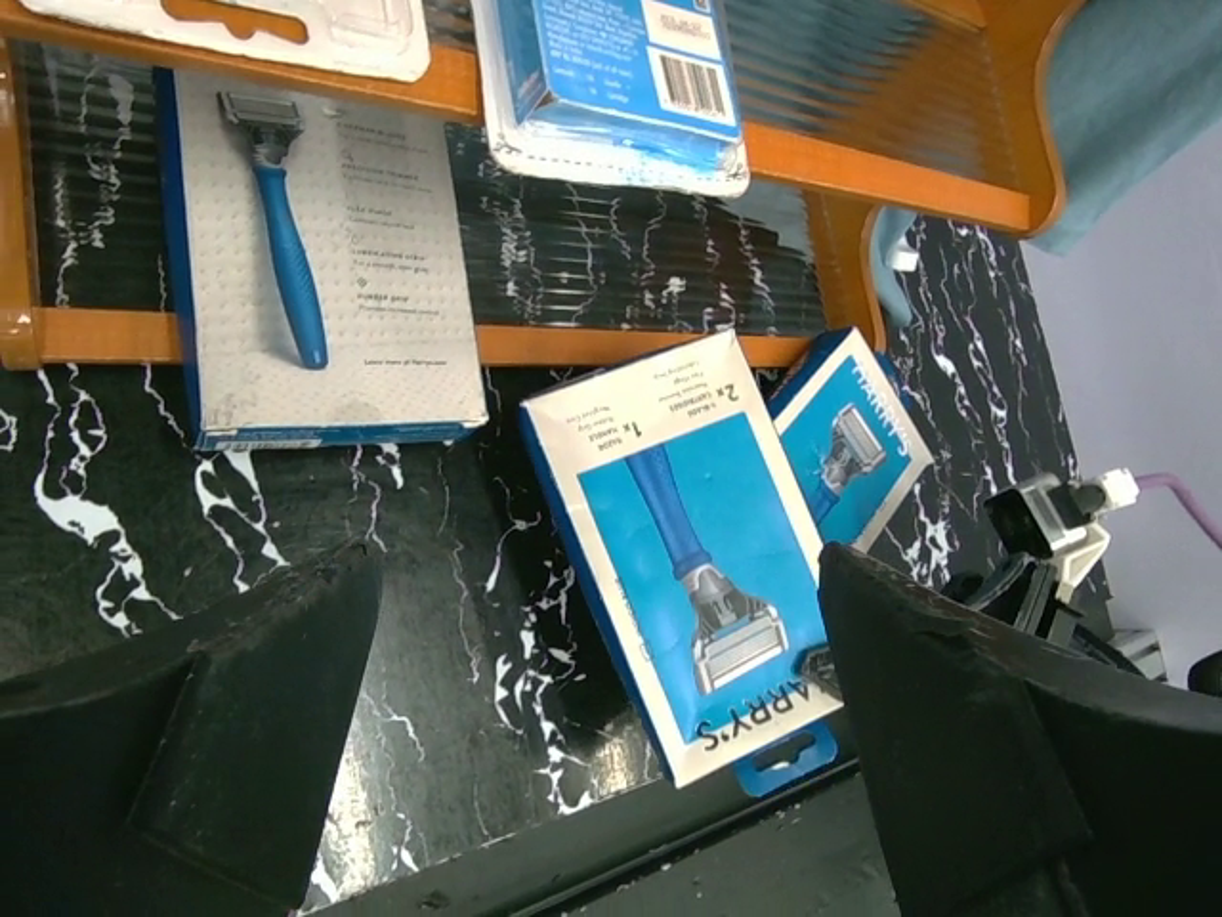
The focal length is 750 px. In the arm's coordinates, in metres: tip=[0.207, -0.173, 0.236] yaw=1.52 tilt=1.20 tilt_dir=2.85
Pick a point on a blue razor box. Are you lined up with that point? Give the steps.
Blue razor box: pixel (621, 71)
Going straight down, the gripper lands at: (342, 619)
Offset right in the picture ≈ 0.028 m
Offset up in the picture ≈ 0.167 m
Picture right, in the arm's axes = (cos(yaw), sin(yaw)) = (cos(1.52), sin(1.52)) = (0.051, 0.999)
Picture up, in the arm's axes = (-sin(yaw), cos(yaw)) = (-0.999, 0.051)
Move = offset right × picture right + offset up × picture up = 0.028 × (0.051, 0.999) + 0.167 × (-0.999, 0.051) = (-0.165, 0.036) m
Goal = tip + move = (0.207, -0.173) + (-0.165, 0.036) = (0.042, -0.137) m
Distance to move = √((-0.165)² + 0.036²) = 0.169 m
Lined up (within 0.02 m)? 0.169 ≥ 0.02, so no
